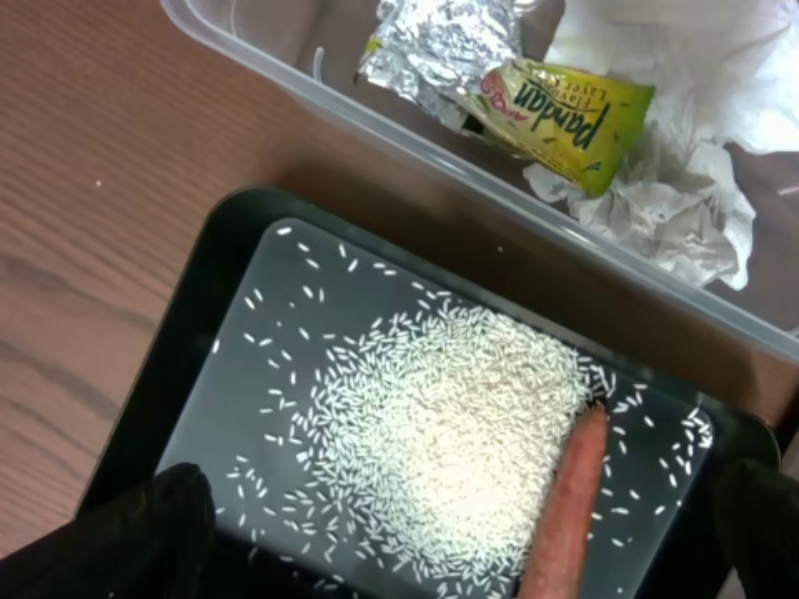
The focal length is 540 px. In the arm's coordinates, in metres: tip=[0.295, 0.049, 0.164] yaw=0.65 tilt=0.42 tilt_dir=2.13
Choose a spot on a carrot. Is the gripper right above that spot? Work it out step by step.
Carrot: pixel (558, 558)
Spot straight below the gripper: (442, 357)
Gap right in the picture ≈ 0.054 m
Gap up in the picture ≈ -0.090 m
Picture right, in the arm's axes = (cos(yaw), sin(yaw)) = (cos(0.65), sin(0.65)) = (0.796, 0.605)
Picture up, in the arm's axes = (-sin(yaw), cos(yaw)) = (-0.605, 0.796)
Move = gap right × picture right + gap up × picture up = 0.054 × (0.796, 0.605) + (-0.090) × (-0.605, 0.796) = (0.097, -0.039) m
Target = tip + move = (0.295, 0.049) + (0.097, -0.039) = (0.392, 0.010) m
Length of the move = √(0.097² + (-0.039)²) = 0.105 m
Lined up (within 0.02 m)? 0.105 ≥ 0.02, so no
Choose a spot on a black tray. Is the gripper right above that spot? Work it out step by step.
Black tray: pixel (192, 421)
Spot straight below the gripper: (442, 357)
Gap right in the picture ≈ -0.123 m
Gap up in the picture ≈ -0.032 m
Picture right, in the arm's axes = (cos(yaw), sin(yaw)) = (cos(0.65), sin(0.65)) = (0.796, 0.605)
Picture up, in the arm's axes = (-sin(yaw), cos(yaw)) = (-0.605, 0.796)
Move = gap right × picture right + gap up × picture up = -0.123 × (0.796, 0.605) + (-0.032) × (-0.605, 0.796) = (-0.079, -0.100) m
Target = tip + move = (0.295, 0.049) + (-0.079, -0.100) = (0.216, -0.051) m
Length of the move = √((-0.079)² + (-0.100)²) = 0.127 m
Lined up (within 0.02 m)? 0.127 ≥ 0.02, so no
